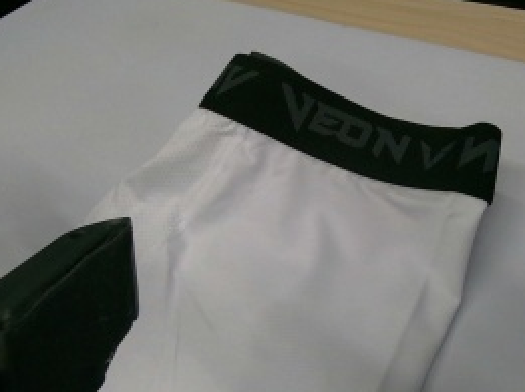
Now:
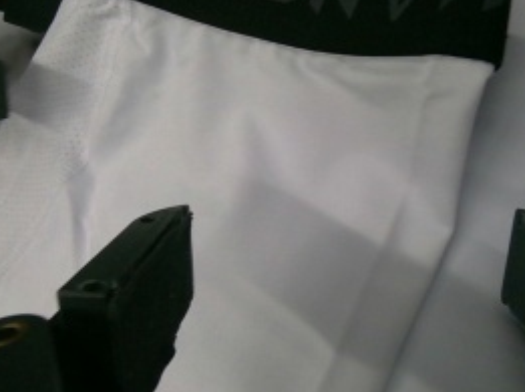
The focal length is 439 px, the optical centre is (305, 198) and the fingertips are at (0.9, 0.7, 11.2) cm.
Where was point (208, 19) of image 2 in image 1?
[303, 148]
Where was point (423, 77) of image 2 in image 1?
[445, 204]
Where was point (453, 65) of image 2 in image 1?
[465, 199]
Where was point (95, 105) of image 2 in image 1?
[201, 190]
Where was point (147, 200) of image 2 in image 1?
[234, 262]
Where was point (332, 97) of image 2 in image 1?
[381, 209]
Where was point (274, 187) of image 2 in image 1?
[336, 262]
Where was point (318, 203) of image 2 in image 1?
[368, 276]
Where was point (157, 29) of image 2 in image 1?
[263, 148]
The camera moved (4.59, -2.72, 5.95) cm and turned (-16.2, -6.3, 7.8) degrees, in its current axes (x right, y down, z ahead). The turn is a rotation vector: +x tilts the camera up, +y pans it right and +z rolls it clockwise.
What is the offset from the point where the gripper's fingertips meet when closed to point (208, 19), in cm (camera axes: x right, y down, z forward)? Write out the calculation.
Same point in image 1: (303, 148)
Lens distortion: small
With the camera's turn undone = (303, 148) rotated by (16.2, 6.3, -7.8) degrees = (337, 11)
Disparity in x = 337 − 208 = 129 px
Pixels from centre = 337 − 305 = 32 px
Depth = (focal length × move right − pixels from centre × move ahead) / disparity = (439 × 4.59 − 32 × 5.95) / 129 = (2015.01 − 190.4) / 129 = 1824.61 / 129 = 14.1 cm
Right of the camera = (x − centre x) × depth / focal length = (208 − 305) × 14.1 / 439 = -3.1 cm
Down from the camera = (y − centre y) × depth / focal length = (19 − 198) × 14.1 / 439 = -5.7 cm
Offset = (right, down, depth) − fingertips = (-3.1, -5.7, 14.1) − (0.9, 0.7, 11.2) = (-4.0, -6.4, 2.9) cm
Between the fingers? no
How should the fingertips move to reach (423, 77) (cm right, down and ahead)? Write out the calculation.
Same point in image 1: (445, 204)
Lens distortion: small
With the camera's turn undone = (445, 204) rotated by (16.2, 6.3, -7.8) degrees = (499, 50)
Disparity in x = 499 − 423 = 76 px
Pixels from centre = 499 − 305 = 194 px
Depth = (focal length × move right − pixels from centre × move ahead) / disparity = (439 × 4.59 − 194 × 5.95) / 76 = (2015.01 − 1154.3) / 76 = 860.71 / 76 = 11.3 cm
Right of the camera = (x − centre x) × depth / focal length = (423 − 305) × 11.3 / 439 = 3.0 cm
Down from the camera = (y − centre y) × depth / focal length = (77 − 198) × 11.3 / 439 = -3.1 cm
Offset = (right, down, depth) − fingertips = (3.0, -3.1, 11.3) − (0.9, 0.7, 11.2) = (2.1, -3.8, 0.1) cm
Between the fingers? no
